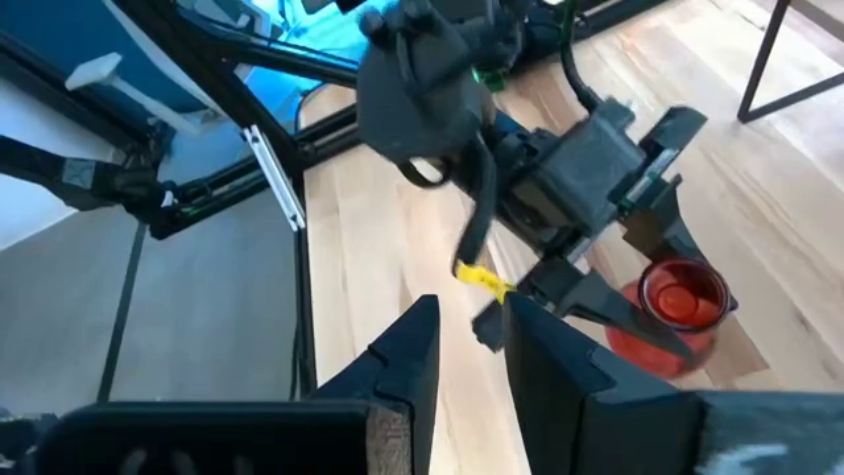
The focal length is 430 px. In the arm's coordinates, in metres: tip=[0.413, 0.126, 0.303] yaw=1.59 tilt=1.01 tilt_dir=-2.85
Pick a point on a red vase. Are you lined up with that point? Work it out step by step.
Red vase: at (681, 292)
Where the gripper would land if it went straight down: (593, 457)
Error right in the image ~ 0.075 m
Error up in the image ~ 0.063 m
Image right, in the arm's axes = (cos(yaw), sin(yaw)) = (cos(1.59), sin(1.59)) = (-0.019, 1.000)
Image up, in the arm's axes = (-sin(yaw), cos(yaw)) = (-1.000, -0.019)
Move = error right * image right + error up * image up = 0.075 * (-0.019, 1.000) + 0.063 * (-1.000, -0.019) = (-0.064, 0.074) m
Target = tip + move = (0.413, 0.126) + (-0.064, 0.074) = (0.349, 0.200) m
Distance to move = sqrt((-0.064)**2 + 0.074**2) = 0.098 m
Lined up (within 0.02 m)? 0.098 >= 0.02, so no
